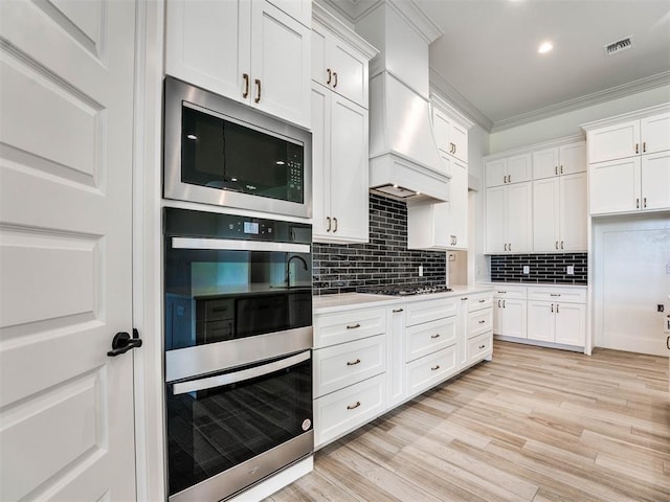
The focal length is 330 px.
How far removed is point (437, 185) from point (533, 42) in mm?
1878

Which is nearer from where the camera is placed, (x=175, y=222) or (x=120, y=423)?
(x=120, y=423)

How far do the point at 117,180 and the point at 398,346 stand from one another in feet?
6.63

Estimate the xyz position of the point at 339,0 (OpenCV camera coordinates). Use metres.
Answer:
(0.04, -2.11, 2.75)

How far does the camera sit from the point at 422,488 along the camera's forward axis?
1664 millimetres

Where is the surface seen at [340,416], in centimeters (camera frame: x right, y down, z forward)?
(3, 101, 198)

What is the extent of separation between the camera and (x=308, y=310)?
5.66 feet

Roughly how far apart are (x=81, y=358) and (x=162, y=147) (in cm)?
76

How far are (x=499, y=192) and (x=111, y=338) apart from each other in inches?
203

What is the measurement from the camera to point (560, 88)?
417 cm

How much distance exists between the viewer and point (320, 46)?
7.16 ft

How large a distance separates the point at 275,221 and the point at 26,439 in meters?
1.11

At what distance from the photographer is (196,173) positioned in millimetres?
1315

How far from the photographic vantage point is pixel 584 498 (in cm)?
160

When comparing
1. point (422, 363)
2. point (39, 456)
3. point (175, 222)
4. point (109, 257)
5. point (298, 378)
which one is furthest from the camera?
point (422, 363)

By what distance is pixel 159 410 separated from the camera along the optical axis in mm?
1175

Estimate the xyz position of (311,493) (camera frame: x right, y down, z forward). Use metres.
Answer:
(-0.12, 1.20, 1.62)

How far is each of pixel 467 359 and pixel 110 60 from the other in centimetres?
346

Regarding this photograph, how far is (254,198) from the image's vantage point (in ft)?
4.95

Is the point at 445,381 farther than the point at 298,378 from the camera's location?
Yes

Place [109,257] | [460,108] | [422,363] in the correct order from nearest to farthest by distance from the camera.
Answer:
[109,257]
[422,363]
[460,108]

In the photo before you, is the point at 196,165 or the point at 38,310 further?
the point at 196,165

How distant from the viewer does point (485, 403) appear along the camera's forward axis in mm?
2666
